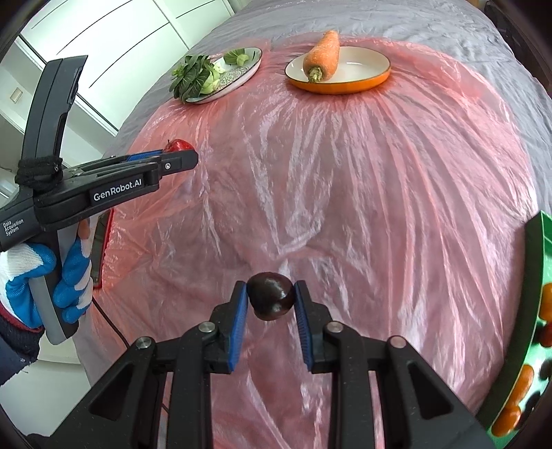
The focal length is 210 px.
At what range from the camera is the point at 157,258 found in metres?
0.237

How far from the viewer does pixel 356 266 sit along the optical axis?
0.501 ft

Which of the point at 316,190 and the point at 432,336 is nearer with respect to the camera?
the point at 432,336

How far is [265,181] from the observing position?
8.32 inches

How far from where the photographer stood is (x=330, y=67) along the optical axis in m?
0.223

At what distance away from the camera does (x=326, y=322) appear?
0.267 ft

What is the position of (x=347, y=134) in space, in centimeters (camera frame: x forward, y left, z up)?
(19.3, -8.0, 9.9)

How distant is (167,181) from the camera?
10.79 inches

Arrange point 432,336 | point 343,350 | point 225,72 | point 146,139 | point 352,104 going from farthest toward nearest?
1. point 225,72
2. point 146,139
3. point 352,104
4. point 432,336
5. point 343,350

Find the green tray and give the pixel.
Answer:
(545,241)

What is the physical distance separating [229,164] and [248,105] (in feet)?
0.358

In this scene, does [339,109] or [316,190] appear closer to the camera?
[316,190]

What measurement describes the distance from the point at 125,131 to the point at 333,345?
25.83 inches

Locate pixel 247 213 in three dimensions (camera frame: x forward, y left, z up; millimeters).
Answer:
(209, 22, 17)

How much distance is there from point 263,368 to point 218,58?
598mm

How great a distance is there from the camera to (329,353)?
2.63 inches

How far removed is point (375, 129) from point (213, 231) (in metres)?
0.205

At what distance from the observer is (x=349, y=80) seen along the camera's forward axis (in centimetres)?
22.3

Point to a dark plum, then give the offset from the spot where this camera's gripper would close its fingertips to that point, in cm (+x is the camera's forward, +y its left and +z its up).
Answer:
(271,297), offset (-2.1, 0.0, 0.2)
